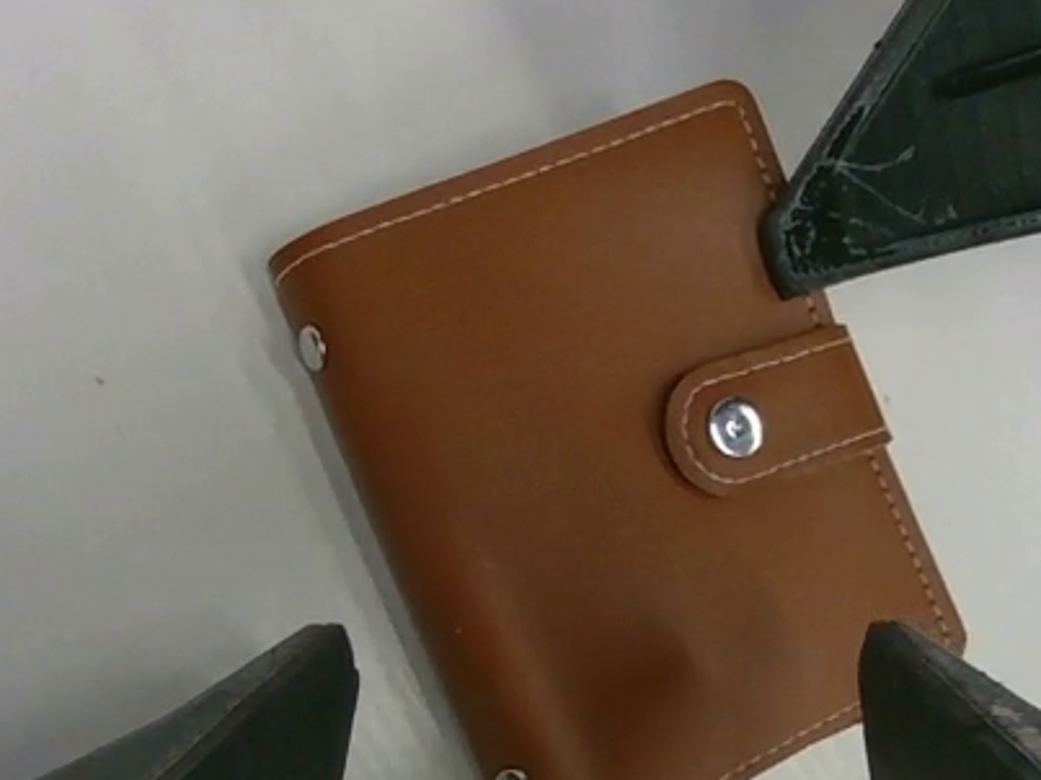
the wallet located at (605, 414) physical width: 0.08 m
